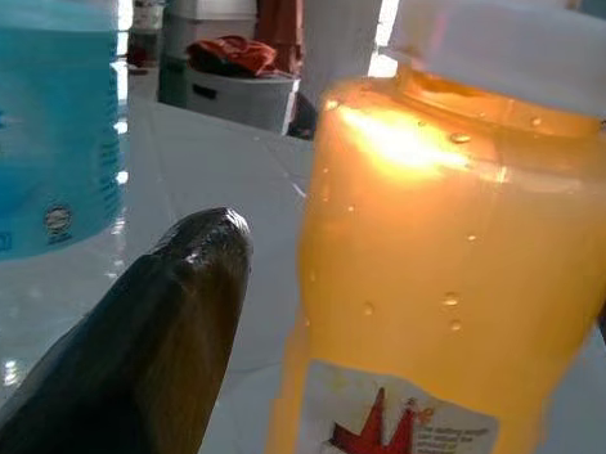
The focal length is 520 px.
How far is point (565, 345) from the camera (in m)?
0.08
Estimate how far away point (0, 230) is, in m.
0.12
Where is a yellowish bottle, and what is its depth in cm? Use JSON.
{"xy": [481, 268], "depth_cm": 7.4}
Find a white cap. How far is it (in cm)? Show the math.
Position in the image: (533, 52)
Edges: (505, 94), (530, 0)
Span in the image = sqrt((530 - 505)^2 + (94 - 0)^2) = 97 px
Physical span: about 1.2 cm
Depth = focal length * physical span / span in the image = 520 * 1.2 / 97 = 6.4 cm
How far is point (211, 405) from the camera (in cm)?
8.8
